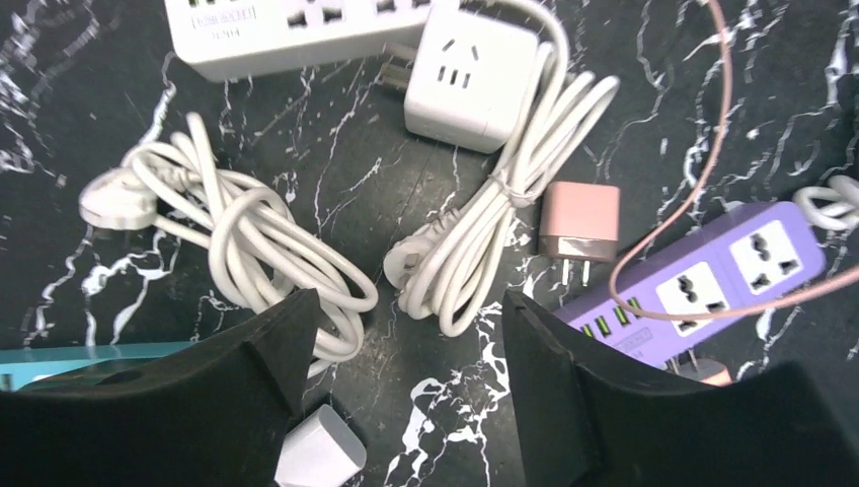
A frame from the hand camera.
**Moving leftward in the image from the white power strip seen at (294, 25), is the gripper heading away from or toward the white cube adapter seen at (471, 76)?**
away from

**Sweeping upward from the bottom border of the picture, would the pink plug seen at (577, 223) be reached before the white power strip seen at (294, 25)?**
yes

**In this photo, which edge of the white power strip seen at (294, 25) faces toward the white cube adapter seen at (471, 76): right or left?**
right

